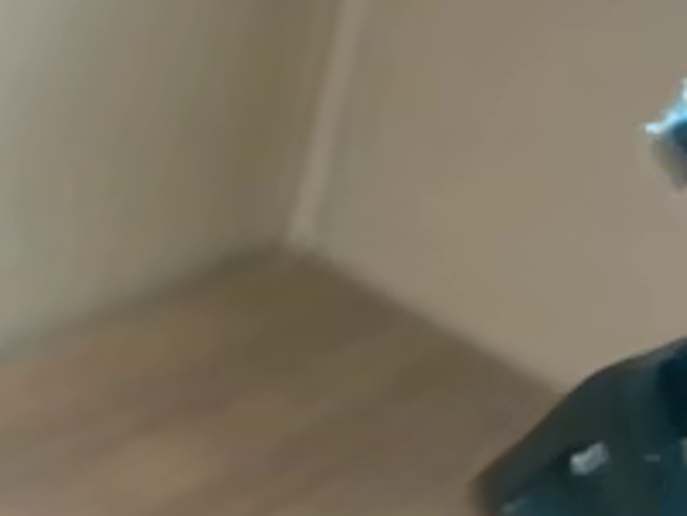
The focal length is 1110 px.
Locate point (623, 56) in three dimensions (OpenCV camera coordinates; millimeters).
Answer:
(224, -159, 881)

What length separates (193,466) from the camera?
2.582 ft

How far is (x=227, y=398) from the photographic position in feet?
2.86

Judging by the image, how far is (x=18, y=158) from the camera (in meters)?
0.81

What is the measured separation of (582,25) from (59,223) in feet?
1.43

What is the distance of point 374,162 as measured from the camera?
3.442 feet

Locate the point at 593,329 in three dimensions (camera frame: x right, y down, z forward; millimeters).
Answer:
(220, 63, 955)

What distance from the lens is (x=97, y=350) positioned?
0.89 meters

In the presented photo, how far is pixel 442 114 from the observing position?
99.2cm

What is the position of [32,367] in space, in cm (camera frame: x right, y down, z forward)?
(-23.2, 8.4, 85.4)

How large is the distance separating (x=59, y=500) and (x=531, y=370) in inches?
17.70

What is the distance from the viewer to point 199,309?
977mm

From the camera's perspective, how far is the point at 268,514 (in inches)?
29.81

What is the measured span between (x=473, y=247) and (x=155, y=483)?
38.3 cm

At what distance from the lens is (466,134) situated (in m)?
0.98
